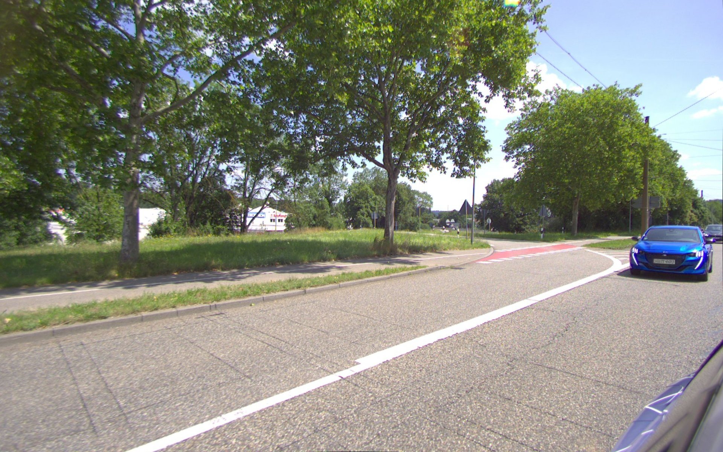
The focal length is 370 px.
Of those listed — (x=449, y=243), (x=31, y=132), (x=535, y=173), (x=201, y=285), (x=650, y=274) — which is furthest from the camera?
(x=535, y=173)

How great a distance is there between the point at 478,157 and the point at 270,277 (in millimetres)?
13703

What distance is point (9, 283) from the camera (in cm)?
752

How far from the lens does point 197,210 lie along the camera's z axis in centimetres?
4446

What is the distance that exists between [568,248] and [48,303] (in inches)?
904

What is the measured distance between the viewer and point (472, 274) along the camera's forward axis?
10.7 meters

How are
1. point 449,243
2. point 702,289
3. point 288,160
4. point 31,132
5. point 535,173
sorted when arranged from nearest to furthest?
1. point 702,289
2. point 31,132
3. point 288,160
4. point 449,243
5. point 535,173

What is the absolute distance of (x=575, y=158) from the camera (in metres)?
34.0

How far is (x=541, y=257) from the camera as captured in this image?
15.9 meters

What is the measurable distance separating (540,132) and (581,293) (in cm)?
3842

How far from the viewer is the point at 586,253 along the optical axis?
1799 cm

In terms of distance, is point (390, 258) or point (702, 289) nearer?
point (702, 289)

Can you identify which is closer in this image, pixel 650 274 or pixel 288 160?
pixel 650 274

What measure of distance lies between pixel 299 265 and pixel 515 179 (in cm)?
3740

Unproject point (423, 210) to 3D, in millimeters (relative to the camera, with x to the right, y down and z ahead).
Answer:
(7006, -1168, 39463)

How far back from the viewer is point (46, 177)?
18.0 meters

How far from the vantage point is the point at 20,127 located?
45.0 feet

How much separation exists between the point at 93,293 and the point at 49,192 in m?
19.0

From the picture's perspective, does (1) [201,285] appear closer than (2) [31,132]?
Yes

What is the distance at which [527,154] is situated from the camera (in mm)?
38798

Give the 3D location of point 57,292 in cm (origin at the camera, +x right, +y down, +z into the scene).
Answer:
(-556, 128, 695)

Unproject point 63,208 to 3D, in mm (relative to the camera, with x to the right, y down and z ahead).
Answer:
(-17030, -759, 21735)

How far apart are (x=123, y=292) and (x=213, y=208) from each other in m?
39.7
